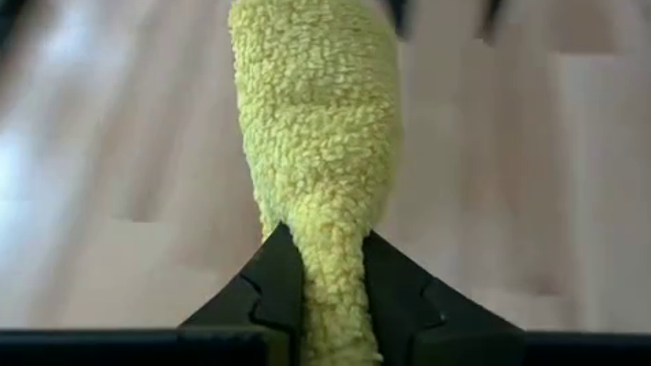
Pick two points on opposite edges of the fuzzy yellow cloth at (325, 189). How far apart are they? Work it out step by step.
Real span ≈ 3.0 cm
Endpoints: (256, 197), (388, 183)
Apparent span = √((388 - 256)² + (197 - 183)²) = 133 px
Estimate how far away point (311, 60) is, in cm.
11.0
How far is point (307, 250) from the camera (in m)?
0.085
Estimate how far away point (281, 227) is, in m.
0.098
